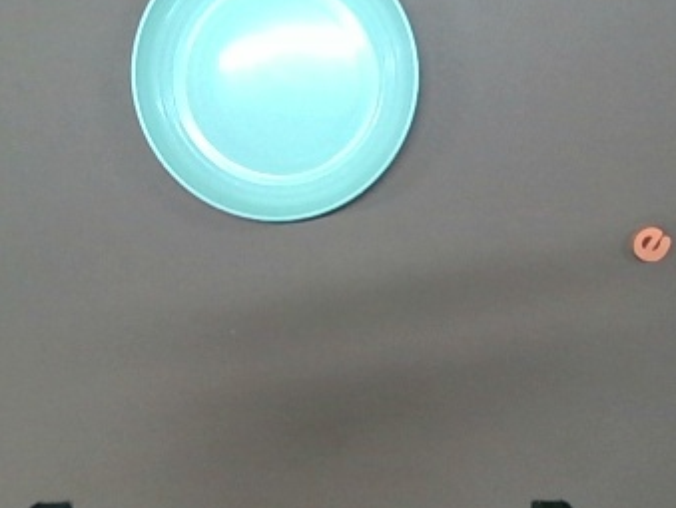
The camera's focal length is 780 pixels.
Operator: Say the depth of the green plate @ (278,74). [centimetres] Number only. It may not be in the frame, in which case answer "n/a".
Robot: 53.9
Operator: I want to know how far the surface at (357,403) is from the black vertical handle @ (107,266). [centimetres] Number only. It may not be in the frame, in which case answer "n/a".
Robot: n/a
